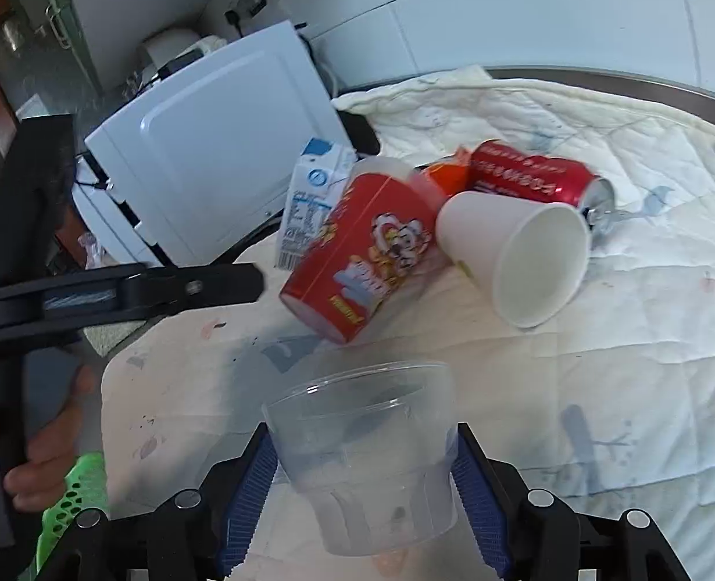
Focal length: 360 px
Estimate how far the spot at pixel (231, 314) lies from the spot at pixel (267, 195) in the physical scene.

Close to 18.9 cm.

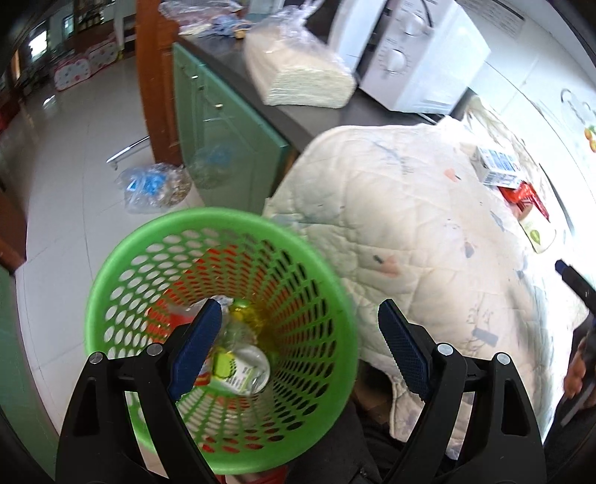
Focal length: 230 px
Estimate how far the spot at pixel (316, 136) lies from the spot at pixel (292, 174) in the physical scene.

Close to 5.3 cm.

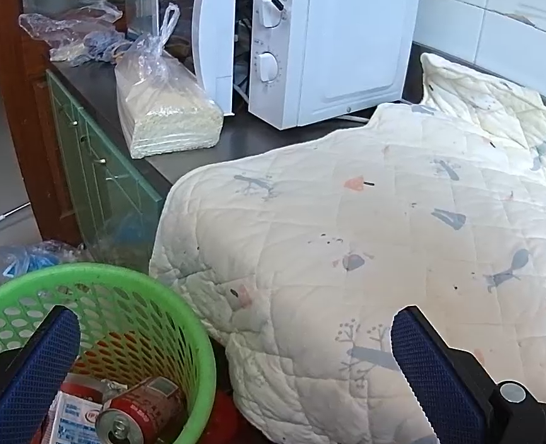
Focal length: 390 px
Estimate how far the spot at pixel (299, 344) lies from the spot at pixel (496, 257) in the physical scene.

Close to 23.3 cm.

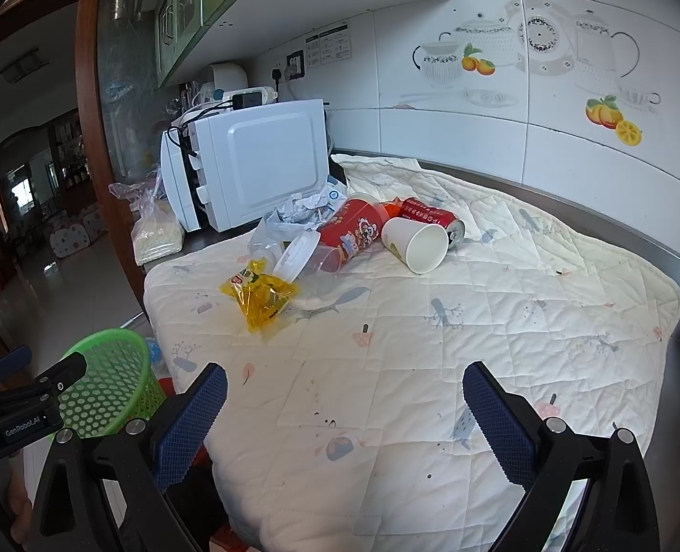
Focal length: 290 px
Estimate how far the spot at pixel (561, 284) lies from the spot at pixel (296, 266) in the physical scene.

Close to 39.2 cm.

